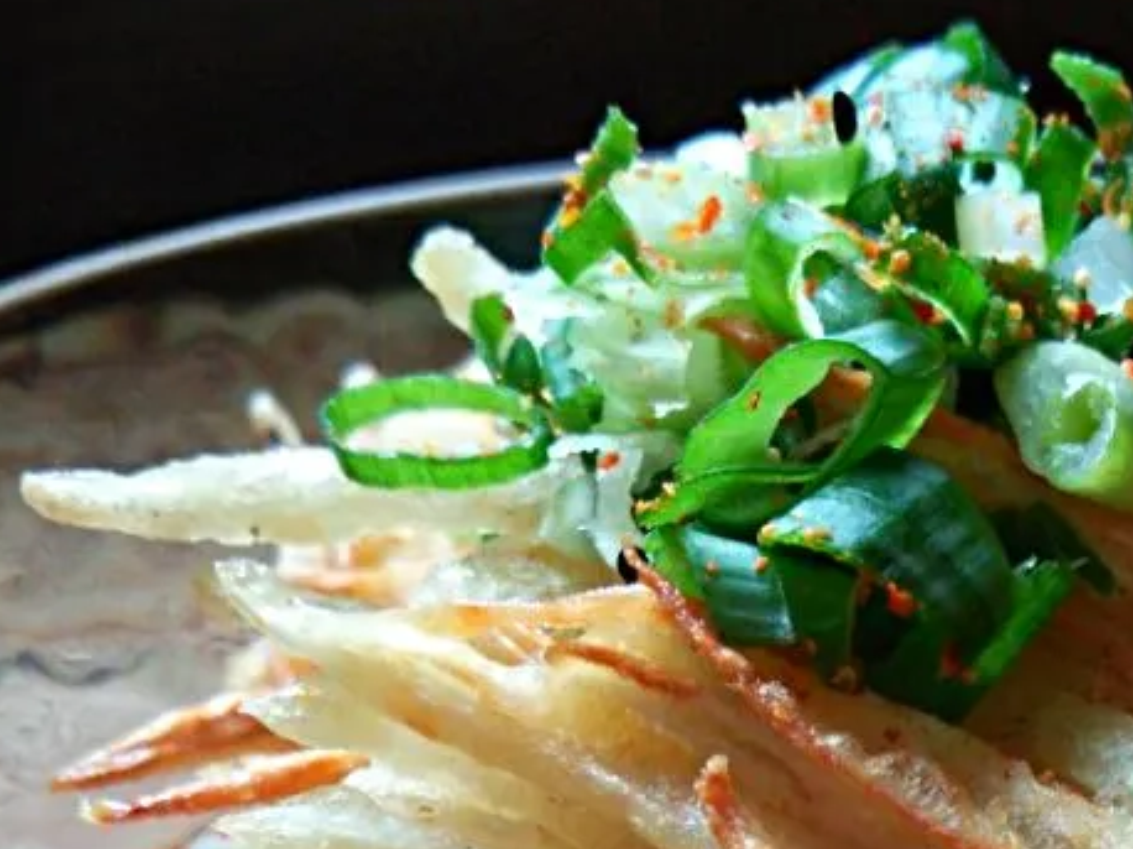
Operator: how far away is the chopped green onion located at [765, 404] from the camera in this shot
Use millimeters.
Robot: I'd say 273 mm.
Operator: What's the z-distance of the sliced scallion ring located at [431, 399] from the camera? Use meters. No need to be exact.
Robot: Somewhere near 0.30 m.
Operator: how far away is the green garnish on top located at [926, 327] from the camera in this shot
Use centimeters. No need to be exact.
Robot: 28 cm.
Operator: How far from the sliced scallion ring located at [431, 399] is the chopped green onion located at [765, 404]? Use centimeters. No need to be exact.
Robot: Close to 4 cm.
